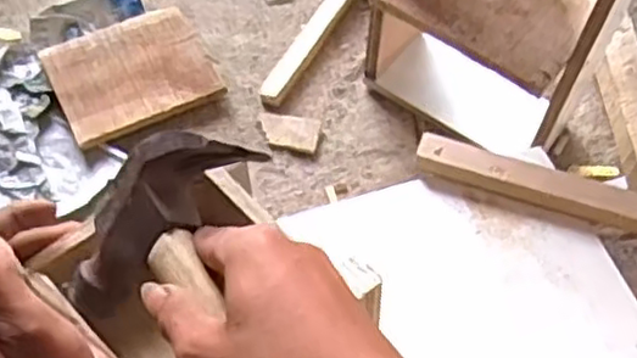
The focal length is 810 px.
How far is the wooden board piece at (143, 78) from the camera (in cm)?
95.8
